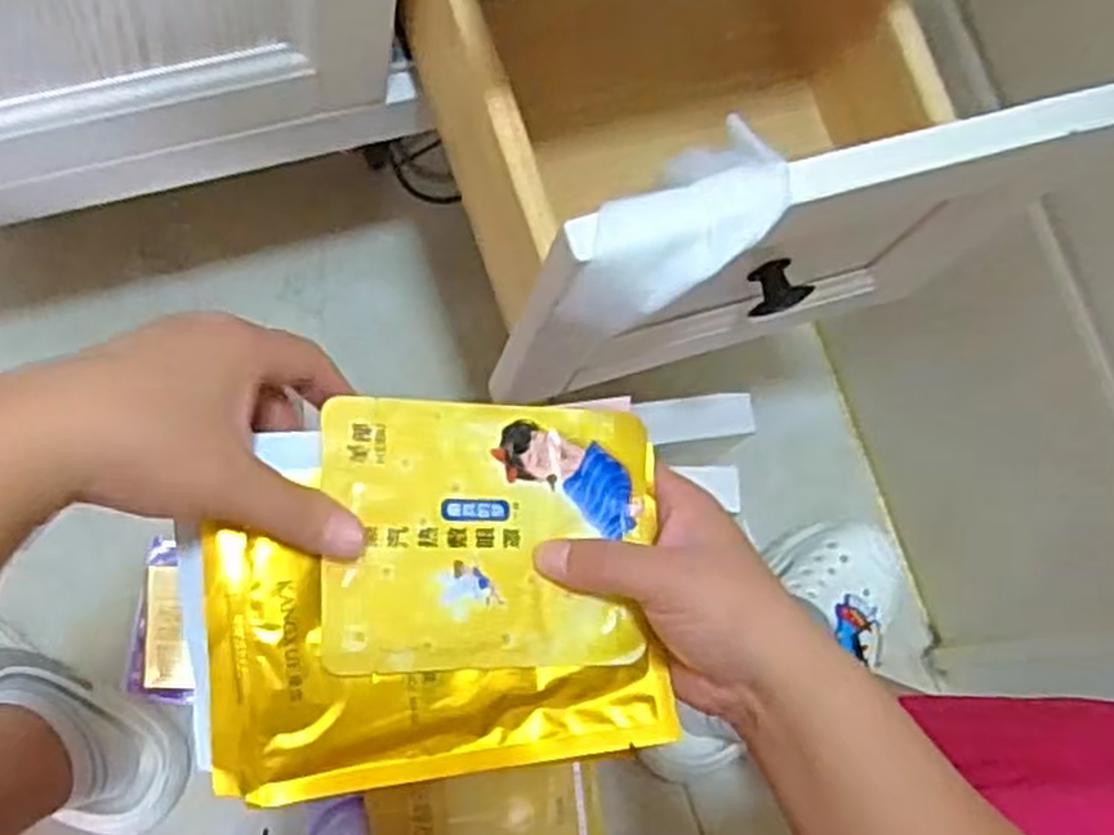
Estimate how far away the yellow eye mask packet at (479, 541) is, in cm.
36.1
